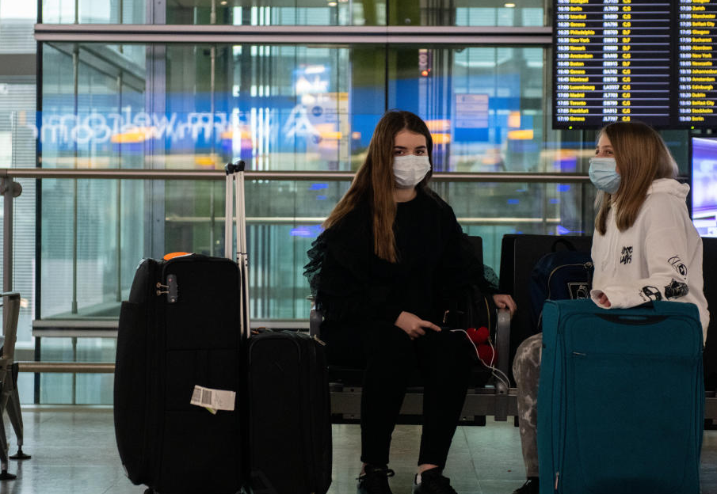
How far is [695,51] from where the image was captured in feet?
16.7

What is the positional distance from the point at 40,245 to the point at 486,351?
11.3ft

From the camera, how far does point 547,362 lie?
9.53 ft

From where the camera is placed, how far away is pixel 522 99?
21.2 feet

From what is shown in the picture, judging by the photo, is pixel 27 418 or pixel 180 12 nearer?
pixel 27 418

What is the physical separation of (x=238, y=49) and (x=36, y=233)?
69.8 inches

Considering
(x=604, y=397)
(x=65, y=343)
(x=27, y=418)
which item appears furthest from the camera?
(x=65, y=343)

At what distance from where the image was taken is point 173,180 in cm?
612

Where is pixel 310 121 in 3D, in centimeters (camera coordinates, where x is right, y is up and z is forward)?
(-31, 83, 672)

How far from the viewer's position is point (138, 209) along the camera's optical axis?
6.30 metres

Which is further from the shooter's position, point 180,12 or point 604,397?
point 180,12

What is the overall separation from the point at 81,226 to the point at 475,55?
2631 mm

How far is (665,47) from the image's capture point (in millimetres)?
5119

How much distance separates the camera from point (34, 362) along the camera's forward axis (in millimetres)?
4978

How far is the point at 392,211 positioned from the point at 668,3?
2.52 meters

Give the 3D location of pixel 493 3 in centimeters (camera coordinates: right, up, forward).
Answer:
(87, 157, 650)

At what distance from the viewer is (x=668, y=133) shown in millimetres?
6312

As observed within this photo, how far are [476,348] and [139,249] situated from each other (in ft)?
11.5

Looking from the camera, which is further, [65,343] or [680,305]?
[65,343]

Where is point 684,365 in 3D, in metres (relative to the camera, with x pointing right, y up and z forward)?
(0.92, -0.33, 2.85)

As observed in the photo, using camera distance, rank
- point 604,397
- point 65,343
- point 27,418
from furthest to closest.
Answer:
point 65,343 > point 27,418 > point 604,397

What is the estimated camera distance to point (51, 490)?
345 centimetres

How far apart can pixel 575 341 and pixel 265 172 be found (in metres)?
2.23
